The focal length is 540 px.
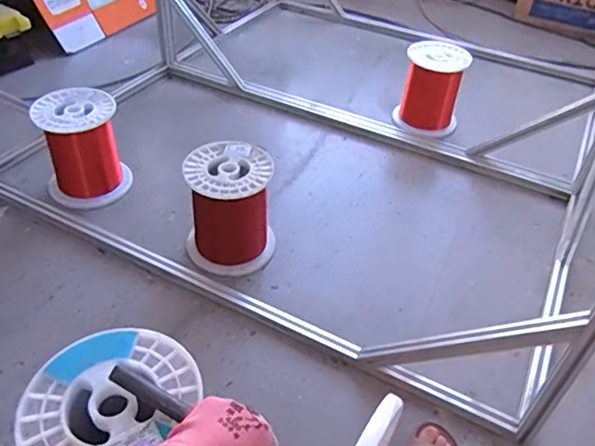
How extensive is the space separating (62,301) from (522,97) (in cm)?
172.8

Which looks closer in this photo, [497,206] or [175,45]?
[497,206]

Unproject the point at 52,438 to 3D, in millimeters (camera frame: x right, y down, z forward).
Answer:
(-227, 200, 501)

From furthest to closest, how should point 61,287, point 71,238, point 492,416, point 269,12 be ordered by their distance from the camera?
point 269,12, point 71,238, point 61,287, point 492,416

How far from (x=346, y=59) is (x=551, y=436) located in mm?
1500

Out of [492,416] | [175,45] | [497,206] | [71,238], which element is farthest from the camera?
[175,45]

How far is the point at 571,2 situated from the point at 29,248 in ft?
7.693

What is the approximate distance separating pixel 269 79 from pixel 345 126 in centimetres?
37.8

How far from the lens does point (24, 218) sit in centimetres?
133.5

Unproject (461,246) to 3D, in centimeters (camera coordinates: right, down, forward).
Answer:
(41.0, 5.9, 135.4)

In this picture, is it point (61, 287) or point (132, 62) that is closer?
point (61, 287)

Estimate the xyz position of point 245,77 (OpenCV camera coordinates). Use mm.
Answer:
(-180, -510, 1889)

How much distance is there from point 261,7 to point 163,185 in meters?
1.234

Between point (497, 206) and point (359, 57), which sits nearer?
point (497, 206)

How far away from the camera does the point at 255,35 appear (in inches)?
85.69

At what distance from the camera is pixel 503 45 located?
8.364 ft

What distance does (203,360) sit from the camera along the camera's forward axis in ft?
3.470

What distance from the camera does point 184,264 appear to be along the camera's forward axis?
126.5 centimetres

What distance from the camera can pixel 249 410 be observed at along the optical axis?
1.570ft

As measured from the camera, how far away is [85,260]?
49.00 inches

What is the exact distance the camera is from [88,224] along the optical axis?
1.355 m

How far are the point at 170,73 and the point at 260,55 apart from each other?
1.200ft

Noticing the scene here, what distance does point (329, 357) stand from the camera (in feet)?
3.556
